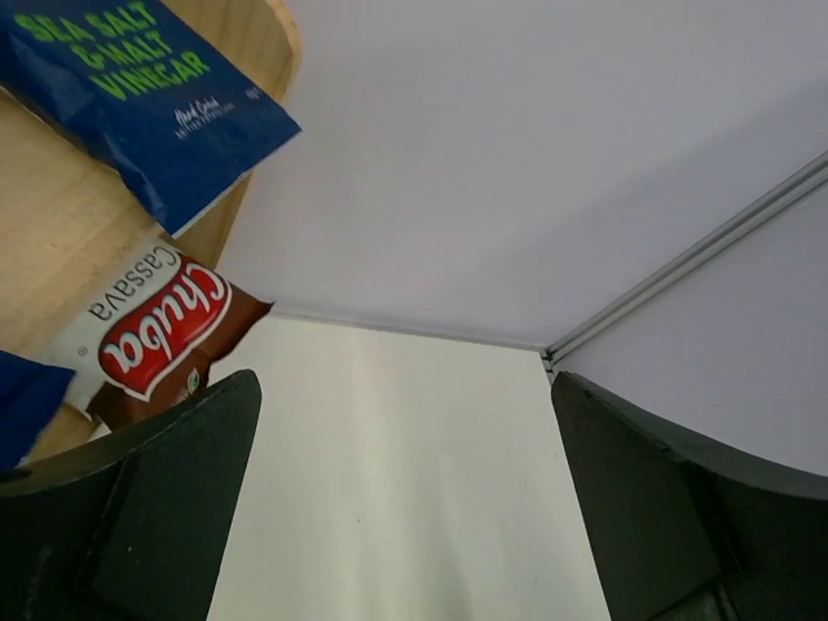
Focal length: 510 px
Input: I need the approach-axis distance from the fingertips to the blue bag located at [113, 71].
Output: 14.6 centimetres
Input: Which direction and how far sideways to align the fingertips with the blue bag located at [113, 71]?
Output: left 13.5 centimetres
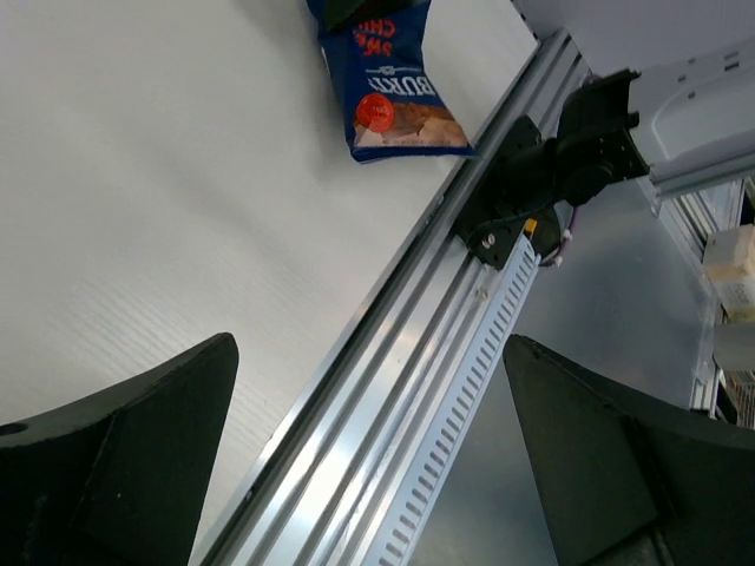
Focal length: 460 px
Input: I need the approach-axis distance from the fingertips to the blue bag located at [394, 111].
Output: 27.0 centimetres
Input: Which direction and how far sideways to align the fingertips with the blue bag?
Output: right 1.2 centimetres
